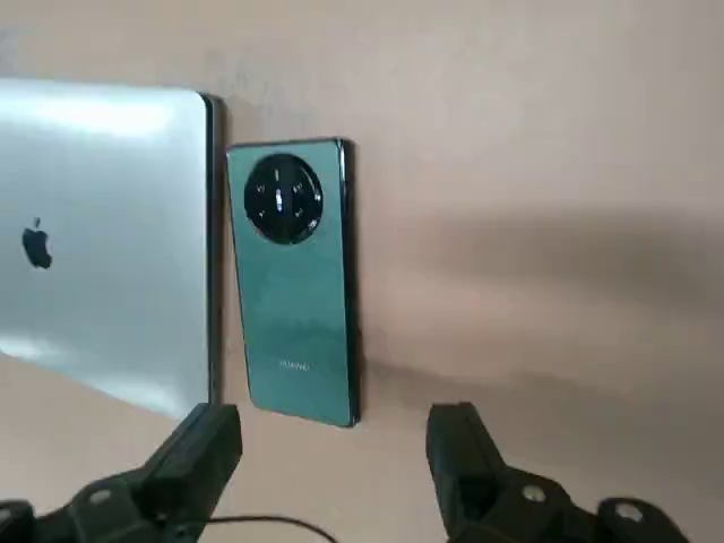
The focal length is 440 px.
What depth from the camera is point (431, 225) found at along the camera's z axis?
21.7 cm

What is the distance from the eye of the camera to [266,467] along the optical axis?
0.955 feet

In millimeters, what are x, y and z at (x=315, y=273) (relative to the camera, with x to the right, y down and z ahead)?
(-27, -2, 236)

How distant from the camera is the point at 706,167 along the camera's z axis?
0.173 m

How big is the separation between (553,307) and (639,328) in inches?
1.44

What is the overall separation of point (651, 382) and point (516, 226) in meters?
0.093

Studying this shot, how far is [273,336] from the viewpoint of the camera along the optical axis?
25.5 cm

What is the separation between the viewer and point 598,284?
0.195m

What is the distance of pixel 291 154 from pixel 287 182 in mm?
14

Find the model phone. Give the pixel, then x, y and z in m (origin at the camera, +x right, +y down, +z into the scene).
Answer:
(295, 278), at (-0.038, 0.001, 0.241)

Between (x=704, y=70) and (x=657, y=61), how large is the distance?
1.6 cm

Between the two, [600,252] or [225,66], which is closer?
[600,252]

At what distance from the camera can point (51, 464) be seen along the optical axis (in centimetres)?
38.2

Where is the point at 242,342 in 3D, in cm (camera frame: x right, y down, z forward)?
(-7.7, 4.2, 27.5)

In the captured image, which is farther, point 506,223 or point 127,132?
point 127,132

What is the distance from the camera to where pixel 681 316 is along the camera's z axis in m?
0.186

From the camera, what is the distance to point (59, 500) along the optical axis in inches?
15.35

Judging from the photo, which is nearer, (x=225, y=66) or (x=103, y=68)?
(x=225, y=66)
